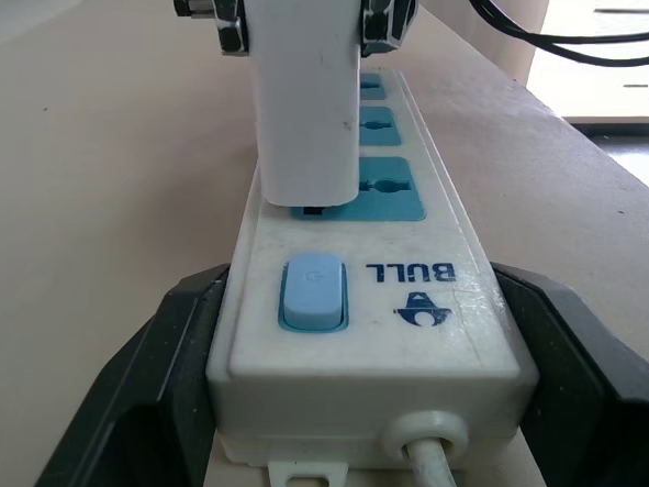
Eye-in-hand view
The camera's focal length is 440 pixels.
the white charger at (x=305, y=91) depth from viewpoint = 8.5 centimeters
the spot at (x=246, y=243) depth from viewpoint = 10.0 centimeters
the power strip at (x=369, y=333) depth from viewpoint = 7.9 centimeters
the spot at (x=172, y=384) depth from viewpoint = 6.1 centimeters
